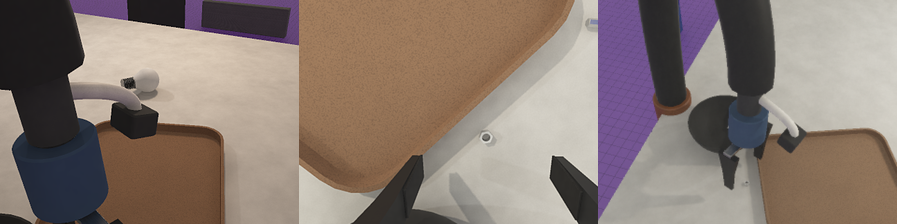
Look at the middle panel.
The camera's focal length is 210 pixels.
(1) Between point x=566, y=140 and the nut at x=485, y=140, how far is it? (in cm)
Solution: 7.0 centimetres
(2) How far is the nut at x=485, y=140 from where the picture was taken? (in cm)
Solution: 16.8 centimetres
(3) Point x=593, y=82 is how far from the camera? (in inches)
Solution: 6.2 inches
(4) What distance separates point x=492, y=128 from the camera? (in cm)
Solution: 16.9 centimetres
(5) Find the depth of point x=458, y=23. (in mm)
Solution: 147 millimetres
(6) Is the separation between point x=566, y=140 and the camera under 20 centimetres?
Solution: yes
